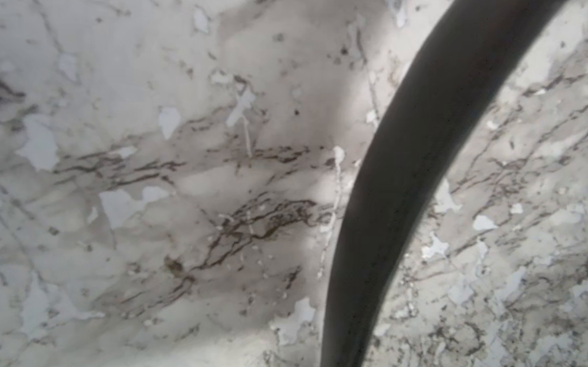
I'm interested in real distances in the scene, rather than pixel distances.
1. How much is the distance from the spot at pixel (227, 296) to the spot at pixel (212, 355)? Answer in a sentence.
The spot at pixel (227, 296) and the spot at pixel (212, 355) are 19 mm apart.
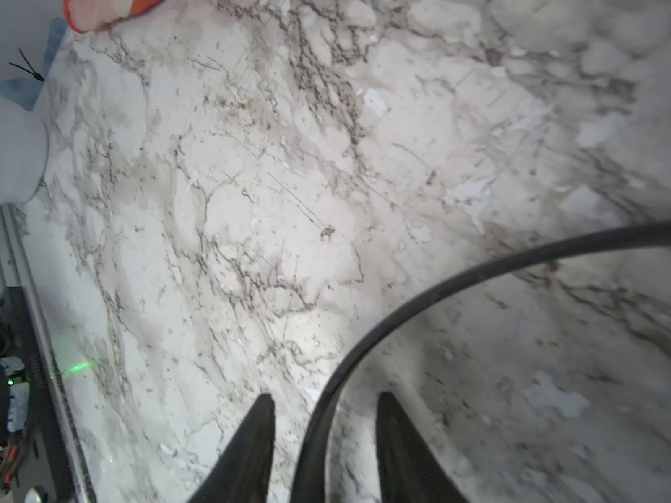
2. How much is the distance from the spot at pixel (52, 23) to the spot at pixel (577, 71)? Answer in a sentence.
The spot at pixel (52, 23) and the spot at pixel (577, 71) are 494 mm apart.
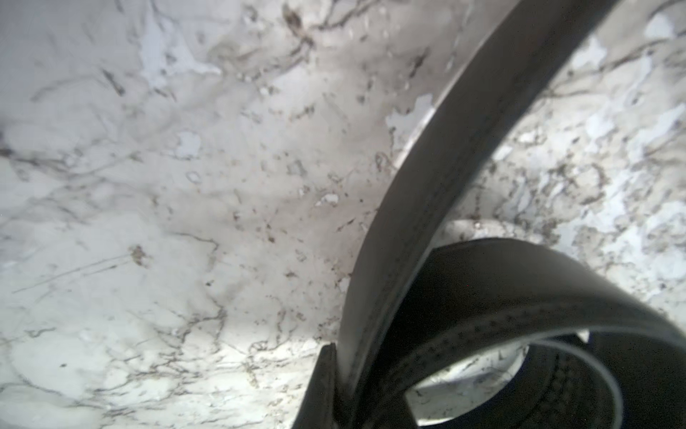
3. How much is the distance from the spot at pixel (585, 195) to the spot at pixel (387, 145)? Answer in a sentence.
The spot at pixel (585, 195) and the spot at pixel (387, 145) are 76 mm apart.
